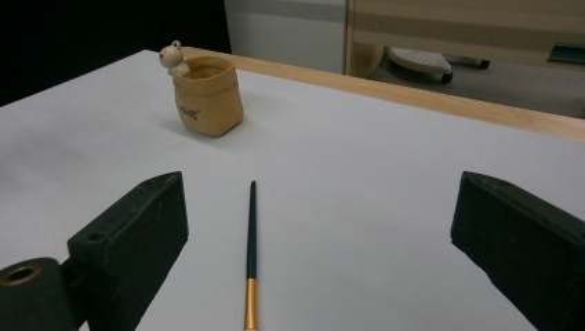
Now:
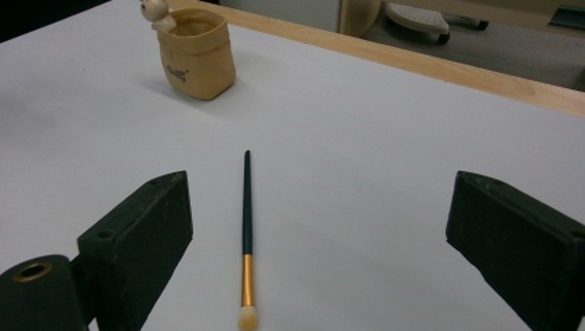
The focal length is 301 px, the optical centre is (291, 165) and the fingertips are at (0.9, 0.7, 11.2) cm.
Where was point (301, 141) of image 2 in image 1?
[306, 171]
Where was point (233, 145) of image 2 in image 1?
[240, 176]
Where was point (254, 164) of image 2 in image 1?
[260, 194]
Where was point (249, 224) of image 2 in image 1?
[253, 248]
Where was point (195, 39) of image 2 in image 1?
[206, 81]
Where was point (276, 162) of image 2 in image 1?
[281, 191]
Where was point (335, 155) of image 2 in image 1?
[339, 184]
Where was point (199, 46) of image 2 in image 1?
[209, 87]
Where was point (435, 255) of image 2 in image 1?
[439, 280]
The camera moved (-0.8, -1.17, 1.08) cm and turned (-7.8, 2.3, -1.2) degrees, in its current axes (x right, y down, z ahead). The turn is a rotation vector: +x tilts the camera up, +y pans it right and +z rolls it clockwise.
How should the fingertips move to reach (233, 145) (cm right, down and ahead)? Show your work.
Same point in image 1: (240, 176)
Lens distortion: small, but the shift is too small to rely on once the turn is undone
Depth ≈ 29.6 cm
Right of the camera = (x - centre x) · depth / focal length = (233 - 291) · 29.6 / 301 = -5.7 cm
Down from the camera = (y - centre y) · depth / focal length = (145 - 165) · 29.6 / 301 = -2.0 cm
From the fingertips = (right, down, depth) - fingertips = (-5.7, -2.0, 29.6) - (0.9, 0.7, 11.2) = (-6.6, -2.7, 18.4) cm
Would closing now pinch that exact spot? no
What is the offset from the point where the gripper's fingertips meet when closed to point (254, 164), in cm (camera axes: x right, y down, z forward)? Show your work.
Same point in image 1: (260, 194)
Lens distortion: small
Corrected for the turn = (260, 194) rotated by (7.8, -2.3, 1.2) degrees = (248, 152)
Disparity in y = 152 - 164 = -12 px
Pixels from centre = 152 - 165 = -13 px
Depth = (focal length · move down - pixels from centre · move ahead) / disparity = (301 · (-1.17) - (-13) · 1.08) / (-12) = (-352.17 - (-14.04)) / (-12) = -338.13 / (-12) = 28.2 cm
Right of the camera = (x - centre x) · depth / focal length = (254 - 291) · 28.2 / 301 = -3.5 cm
Down from the camera = (y - centre y) · depth / focal length = (164 - 165) · 28.2 / 301 = -0.1 cm
From the fingertips = (right, down, depth) - fingertips = (-3.5, -0.1, 28.2) - (0.9, 0.7, 11.2) = (-4.4, -0.8, 17.0) cm
Would closing now pinch that exact spot? no
